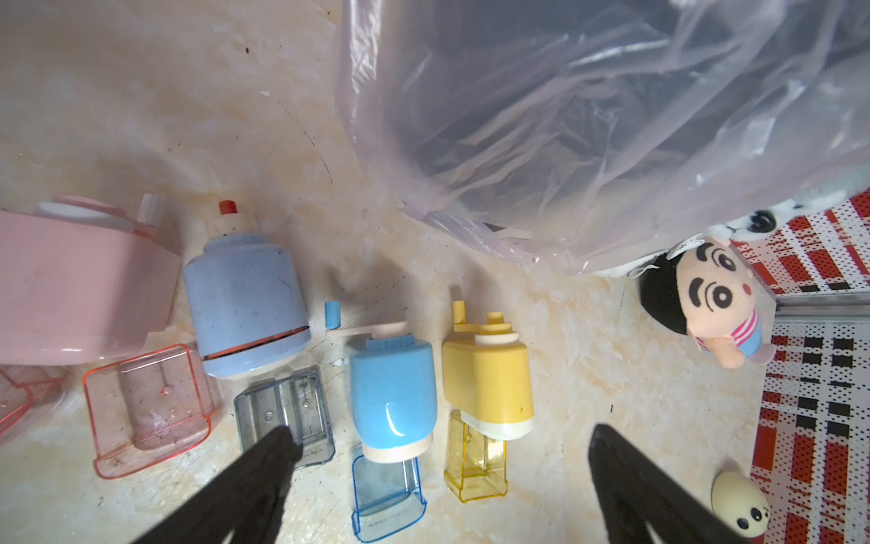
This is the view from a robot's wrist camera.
How far across, left or right, is the blue sharpener at x=392, y=395 from the jaws?
1.2 inches to the left or so.
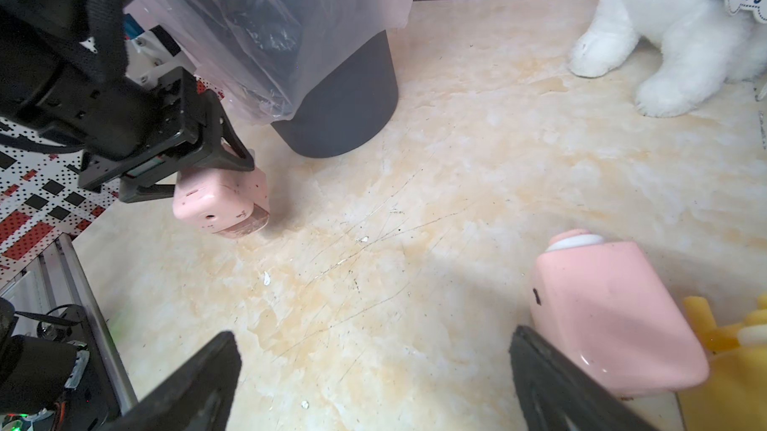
How far across, left or right, is the translucent tray at x=251, y=223 from the jaws?
5.0 inches to the left or so.
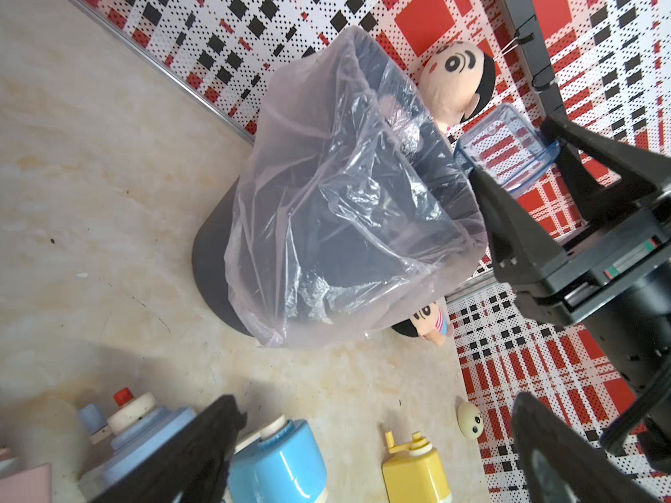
How far across, left or right, is the tray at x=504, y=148 from the jaws?
3.7 inches to the right or so.
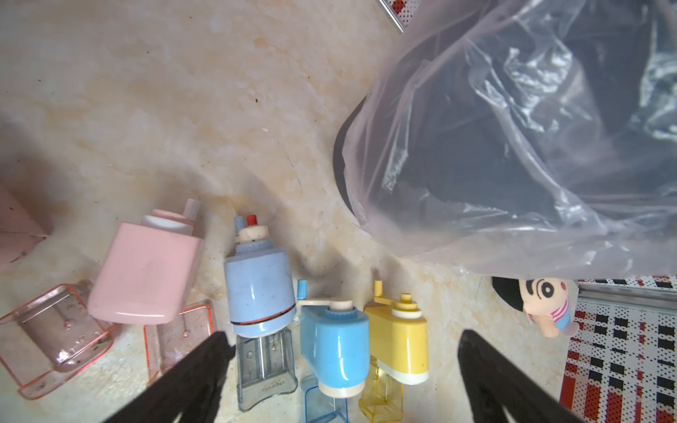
How far across, left or right, is the yellow sharpener at x=399, y=337 from the jaws?
2.5 inches to the right or so.
